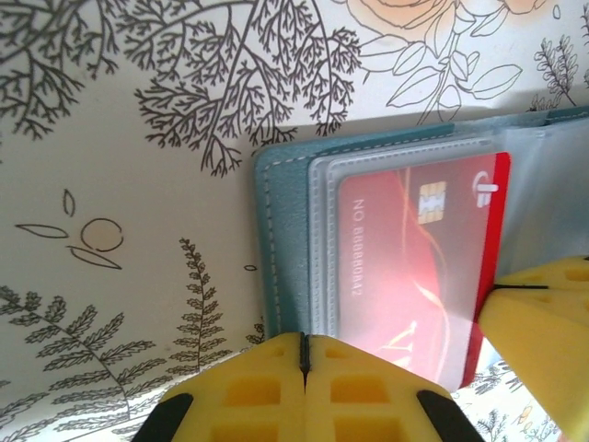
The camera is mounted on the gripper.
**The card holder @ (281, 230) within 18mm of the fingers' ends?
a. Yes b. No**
b. No

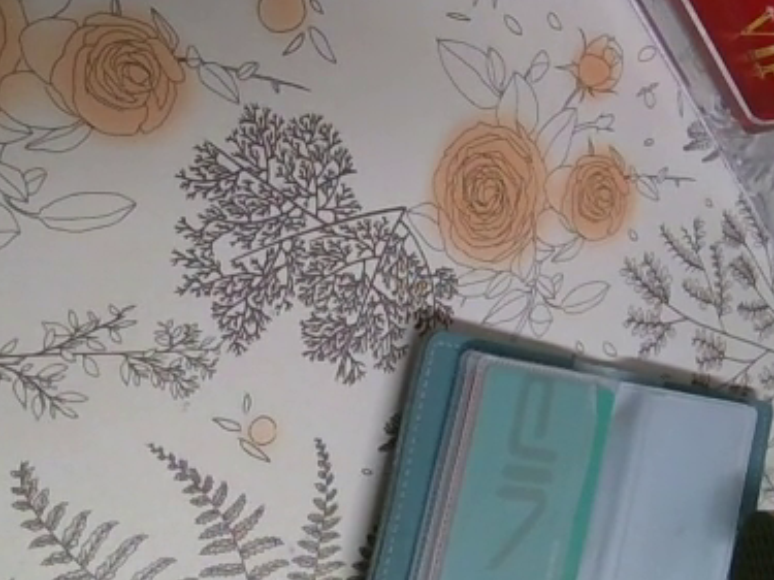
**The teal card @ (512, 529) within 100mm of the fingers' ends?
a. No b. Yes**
a. No

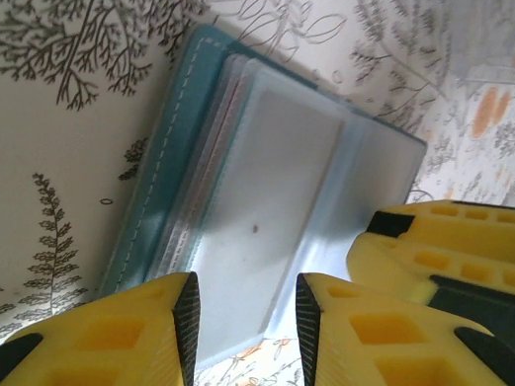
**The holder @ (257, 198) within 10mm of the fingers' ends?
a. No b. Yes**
a. No

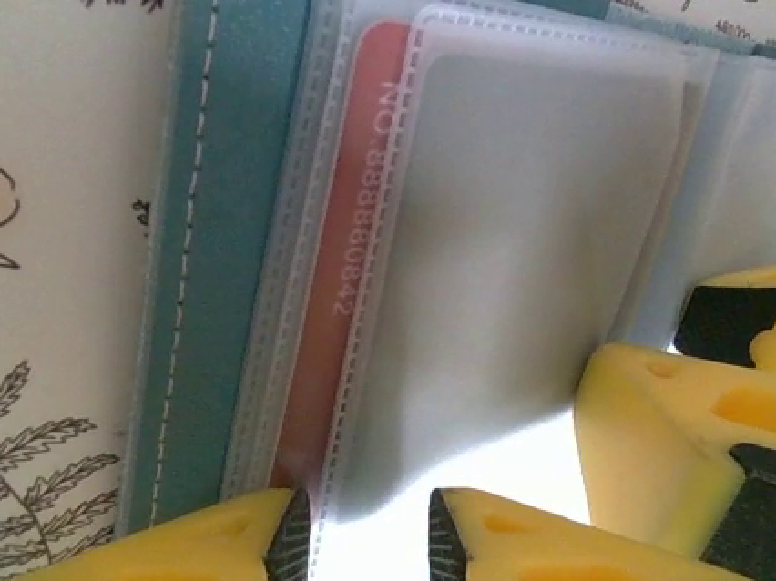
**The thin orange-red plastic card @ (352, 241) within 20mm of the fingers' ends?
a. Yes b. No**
b. No

